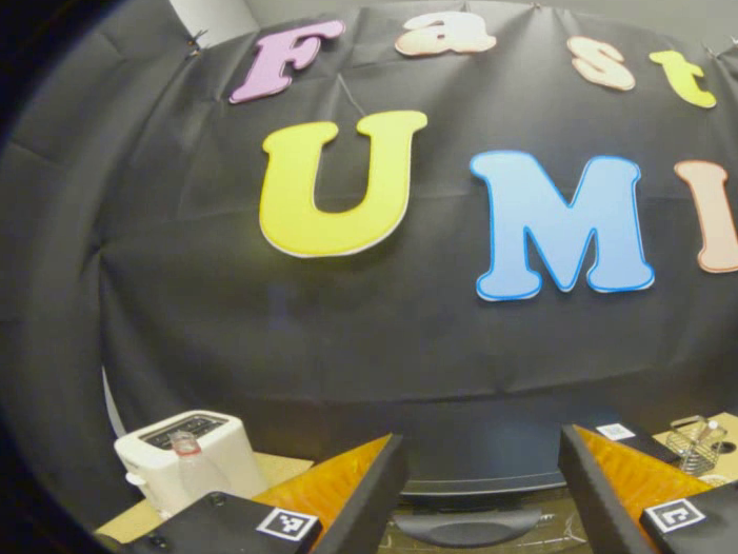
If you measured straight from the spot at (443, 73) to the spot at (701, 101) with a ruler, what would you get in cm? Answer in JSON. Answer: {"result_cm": 83.0}
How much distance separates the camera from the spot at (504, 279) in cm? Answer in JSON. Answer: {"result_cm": 55.0}
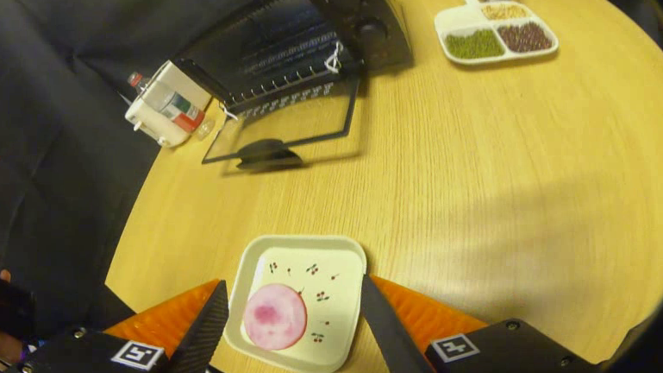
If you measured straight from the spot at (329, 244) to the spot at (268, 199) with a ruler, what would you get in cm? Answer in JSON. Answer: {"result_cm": 13.2}
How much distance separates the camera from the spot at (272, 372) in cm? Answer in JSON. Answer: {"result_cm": 20.7}
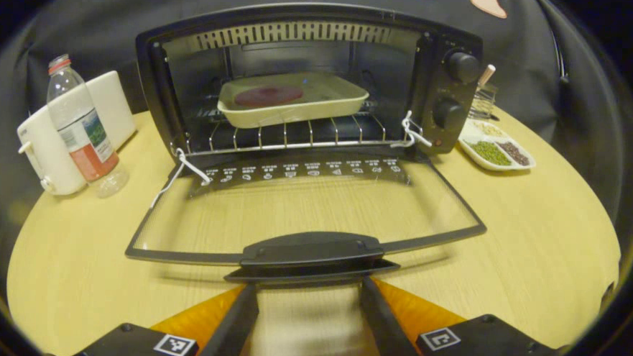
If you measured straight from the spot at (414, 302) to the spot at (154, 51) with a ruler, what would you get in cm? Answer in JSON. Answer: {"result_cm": 31.2}
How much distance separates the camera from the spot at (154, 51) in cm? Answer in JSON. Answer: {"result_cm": 15.3}
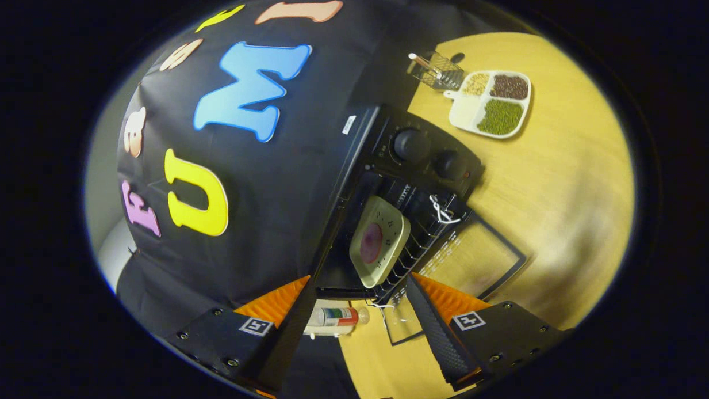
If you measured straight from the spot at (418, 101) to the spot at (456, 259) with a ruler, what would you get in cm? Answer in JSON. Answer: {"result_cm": 44.7}
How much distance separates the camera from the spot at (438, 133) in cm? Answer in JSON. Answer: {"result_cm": 17.4}
